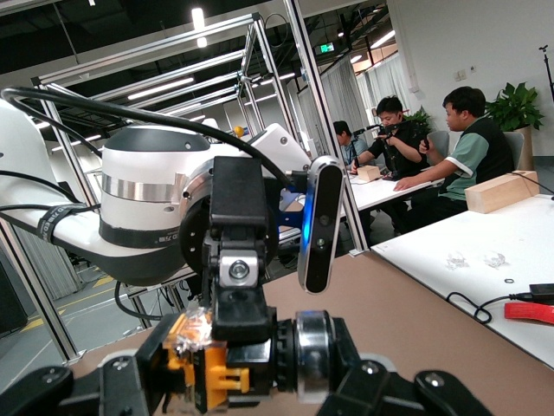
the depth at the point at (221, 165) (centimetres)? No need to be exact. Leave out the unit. 18
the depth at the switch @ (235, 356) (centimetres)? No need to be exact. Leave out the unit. 12
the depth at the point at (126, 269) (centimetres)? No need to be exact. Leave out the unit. 29
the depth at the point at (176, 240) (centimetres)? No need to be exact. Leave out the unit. 29
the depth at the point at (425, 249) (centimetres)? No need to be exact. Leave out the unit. 118
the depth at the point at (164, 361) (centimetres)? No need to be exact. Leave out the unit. 13
